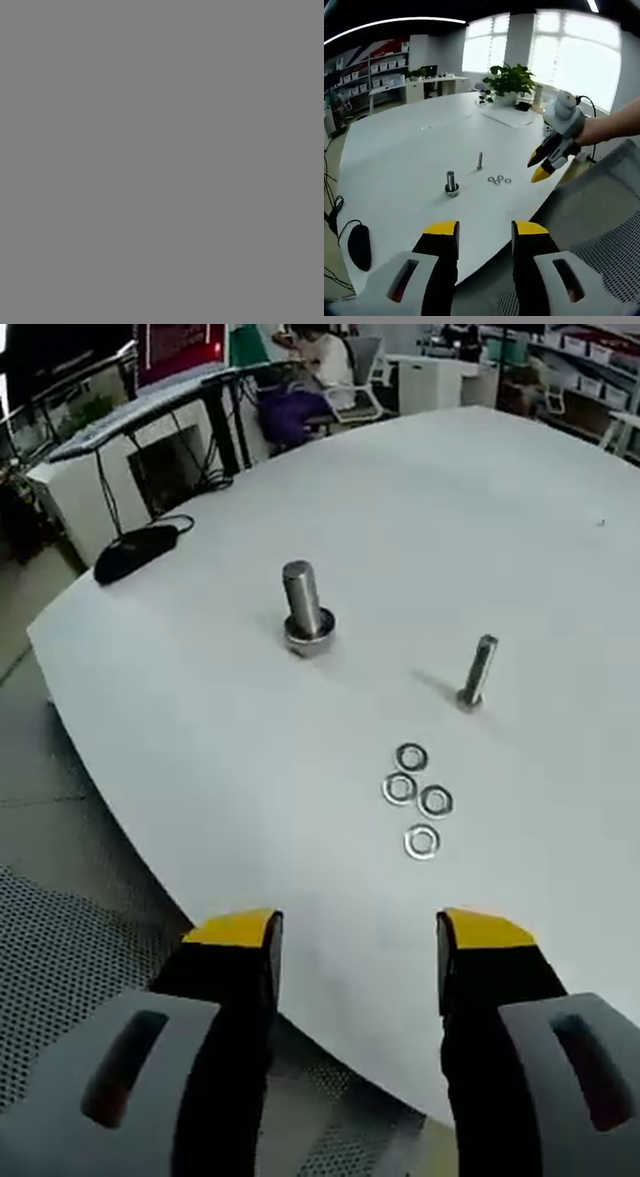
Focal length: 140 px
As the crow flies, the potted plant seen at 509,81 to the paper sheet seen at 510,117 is 31.6 centimetres.
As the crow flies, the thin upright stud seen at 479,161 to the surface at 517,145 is 22.2 centimetres.
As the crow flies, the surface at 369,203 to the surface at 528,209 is 41.9 centimetres.
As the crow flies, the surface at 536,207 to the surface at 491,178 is 15.0 centimetres.
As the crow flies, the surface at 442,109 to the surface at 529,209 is 80.1 centimetres.
